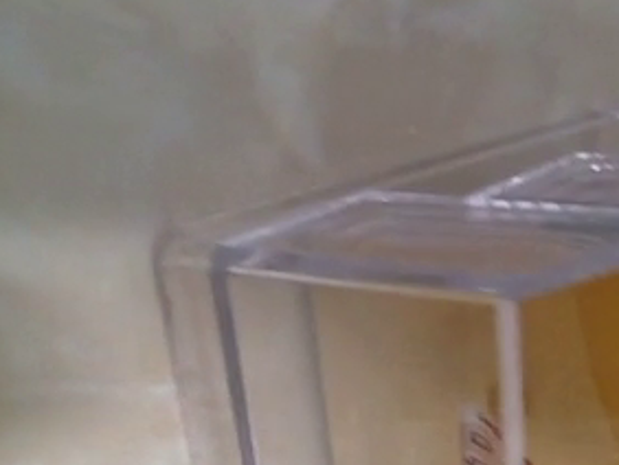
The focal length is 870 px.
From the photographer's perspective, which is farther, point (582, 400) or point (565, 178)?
point (565, 178)

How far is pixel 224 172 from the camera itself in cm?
12.0

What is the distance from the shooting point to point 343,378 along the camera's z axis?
0.130 meters

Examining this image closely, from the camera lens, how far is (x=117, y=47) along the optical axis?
109 millimetres

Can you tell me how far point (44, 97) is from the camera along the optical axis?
0.105 m

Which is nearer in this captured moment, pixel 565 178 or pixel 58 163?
pixel 58 163

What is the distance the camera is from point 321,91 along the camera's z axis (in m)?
0.128

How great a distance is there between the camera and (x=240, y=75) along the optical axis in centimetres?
12.0

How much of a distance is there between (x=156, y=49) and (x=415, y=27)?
44 mm

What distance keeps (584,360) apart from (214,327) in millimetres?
51

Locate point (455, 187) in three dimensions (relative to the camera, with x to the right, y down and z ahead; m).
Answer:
(0.025, -0.007, 0.146)

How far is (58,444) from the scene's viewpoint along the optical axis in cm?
11.3

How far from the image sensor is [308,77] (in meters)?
0.126

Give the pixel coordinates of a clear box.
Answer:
[387, 231]

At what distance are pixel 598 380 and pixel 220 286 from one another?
0.053 m

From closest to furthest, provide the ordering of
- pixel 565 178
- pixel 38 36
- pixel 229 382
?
pixel 38 36
pixel 229 382
pixel 565 178

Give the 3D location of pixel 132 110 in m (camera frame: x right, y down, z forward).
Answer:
(-0.022, -0.015, 0.112)

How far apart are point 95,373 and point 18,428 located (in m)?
0.012
